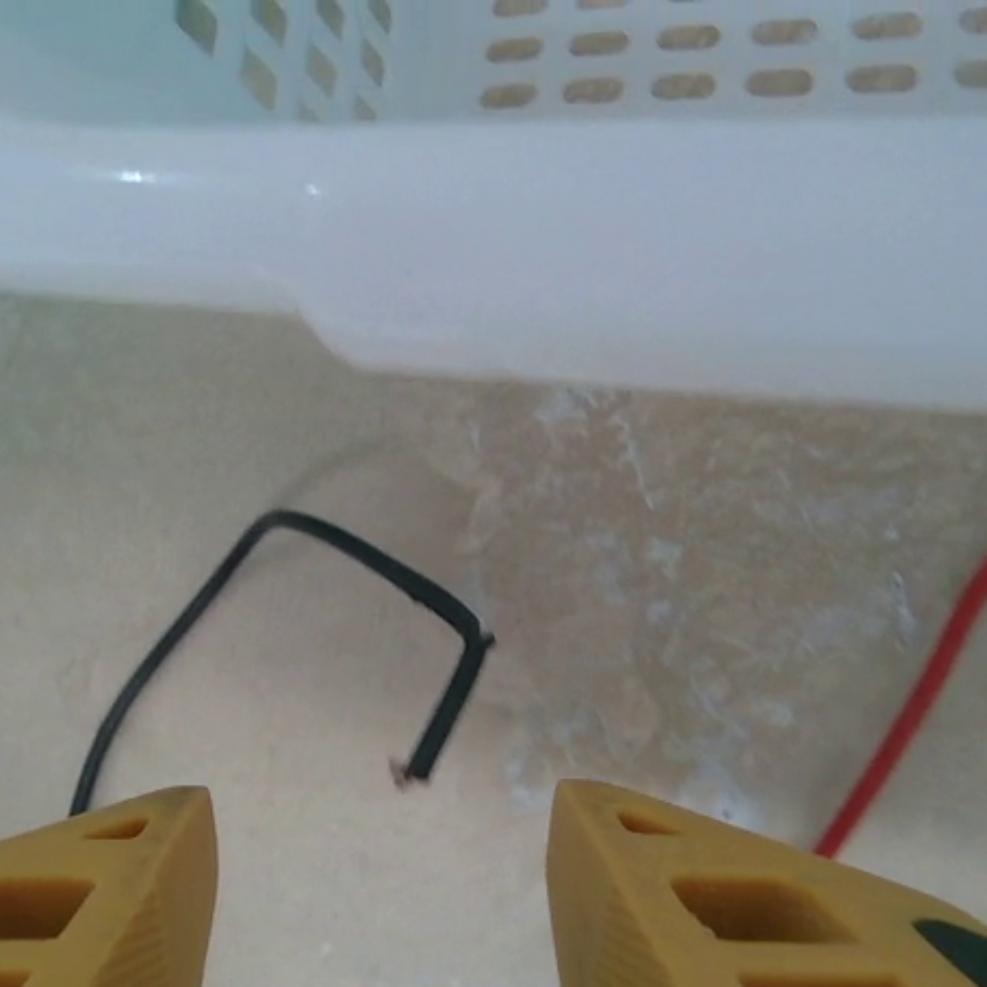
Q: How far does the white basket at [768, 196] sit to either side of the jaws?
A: Right 0.9 in
